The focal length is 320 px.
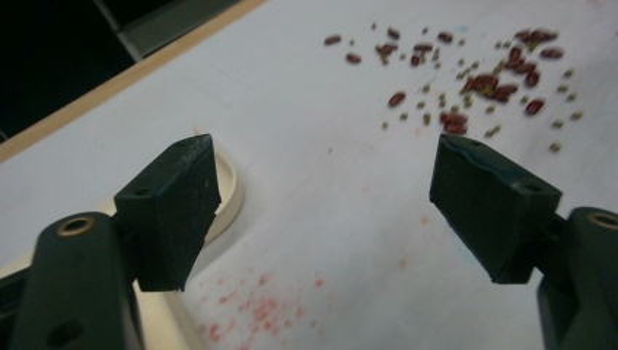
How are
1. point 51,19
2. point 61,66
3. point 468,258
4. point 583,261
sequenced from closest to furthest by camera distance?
point 583,261, point 468,258, point 51,19, point 61,66

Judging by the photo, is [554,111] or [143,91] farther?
[143,91]

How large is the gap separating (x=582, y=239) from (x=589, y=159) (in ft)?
0.522

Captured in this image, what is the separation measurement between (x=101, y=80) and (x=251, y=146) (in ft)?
5.193

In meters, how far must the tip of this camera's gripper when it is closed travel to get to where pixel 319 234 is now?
0.092

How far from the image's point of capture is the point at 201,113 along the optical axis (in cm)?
30.0

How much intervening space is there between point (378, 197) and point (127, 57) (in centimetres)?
163.9

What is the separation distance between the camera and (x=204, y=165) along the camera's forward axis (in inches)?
3.88

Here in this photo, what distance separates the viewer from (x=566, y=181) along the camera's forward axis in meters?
0.176

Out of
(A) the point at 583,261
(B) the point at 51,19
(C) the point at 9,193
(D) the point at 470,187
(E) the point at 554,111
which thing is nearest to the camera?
(A) the point at 583,261

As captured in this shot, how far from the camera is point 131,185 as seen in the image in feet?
0.252

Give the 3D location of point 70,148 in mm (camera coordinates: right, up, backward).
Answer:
(-237, 27, -311)

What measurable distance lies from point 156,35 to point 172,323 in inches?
65.17

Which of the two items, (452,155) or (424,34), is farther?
(424,34)

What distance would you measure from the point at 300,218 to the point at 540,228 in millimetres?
140

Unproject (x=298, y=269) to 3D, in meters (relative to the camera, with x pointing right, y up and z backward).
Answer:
(-0.006, -0.053, -0.179)

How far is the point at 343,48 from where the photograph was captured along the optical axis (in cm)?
31.5

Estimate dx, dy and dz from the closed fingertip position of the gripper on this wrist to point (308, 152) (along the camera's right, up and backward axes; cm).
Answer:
(-0.5, 1.2, -12.7)

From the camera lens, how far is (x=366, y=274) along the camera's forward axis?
168mm

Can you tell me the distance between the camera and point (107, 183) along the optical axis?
0.265 meters

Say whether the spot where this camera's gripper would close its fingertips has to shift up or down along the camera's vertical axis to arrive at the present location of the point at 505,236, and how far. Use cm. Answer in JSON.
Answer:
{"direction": "down", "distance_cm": 2.0}

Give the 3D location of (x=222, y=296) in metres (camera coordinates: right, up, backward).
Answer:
(-0.049, -0.069, -0.178)

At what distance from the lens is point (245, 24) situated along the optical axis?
407mm

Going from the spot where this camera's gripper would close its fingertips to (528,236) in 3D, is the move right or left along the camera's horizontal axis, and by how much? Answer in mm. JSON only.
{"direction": "right", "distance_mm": 48}

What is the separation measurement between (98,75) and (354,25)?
1543 mm

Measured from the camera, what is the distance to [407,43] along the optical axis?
0.295m

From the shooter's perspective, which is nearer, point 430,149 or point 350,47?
point 430,149
